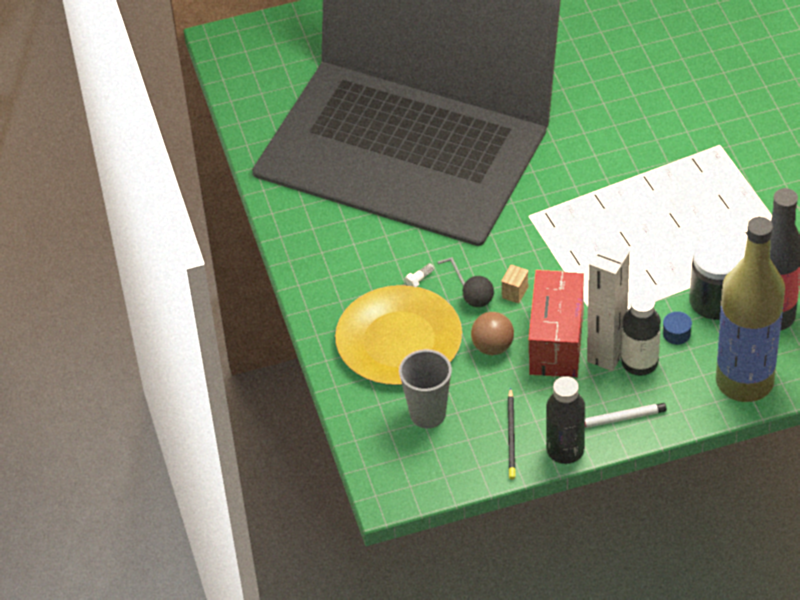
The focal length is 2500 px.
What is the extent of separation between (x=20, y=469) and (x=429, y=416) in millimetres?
1256

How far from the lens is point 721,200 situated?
11.253 ft

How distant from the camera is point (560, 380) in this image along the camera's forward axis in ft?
10.111

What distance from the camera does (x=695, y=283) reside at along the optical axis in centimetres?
325.9

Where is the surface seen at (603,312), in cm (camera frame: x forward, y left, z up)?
(316.7, -25.8, -1.6)

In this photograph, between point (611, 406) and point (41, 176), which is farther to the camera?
point (41, 176)

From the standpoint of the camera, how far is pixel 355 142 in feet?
11.530

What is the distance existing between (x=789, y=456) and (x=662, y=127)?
2.845 feet

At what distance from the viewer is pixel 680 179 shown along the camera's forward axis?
3458mm

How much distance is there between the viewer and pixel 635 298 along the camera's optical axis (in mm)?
3170

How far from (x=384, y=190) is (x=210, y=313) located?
80.4cm

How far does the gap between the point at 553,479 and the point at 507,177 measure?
1.665 feet

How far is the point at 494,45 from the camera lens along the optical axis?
3473 millimetres

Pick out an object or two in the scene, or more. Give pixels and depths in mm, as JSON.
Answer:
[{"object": "bolt", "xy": [418, 275], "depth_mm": 3351}, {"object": "laptop", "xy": [421, 110], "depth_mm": 3549}]

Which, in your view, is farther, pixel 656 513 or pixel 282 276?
pixel 656 513

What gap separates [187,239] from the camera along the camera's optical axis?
265.1 cm

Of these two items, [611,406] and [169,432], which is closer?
[611,406]

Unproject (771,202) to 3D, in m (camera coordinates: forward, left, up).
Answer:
(3.424, -0.509, 0.134)
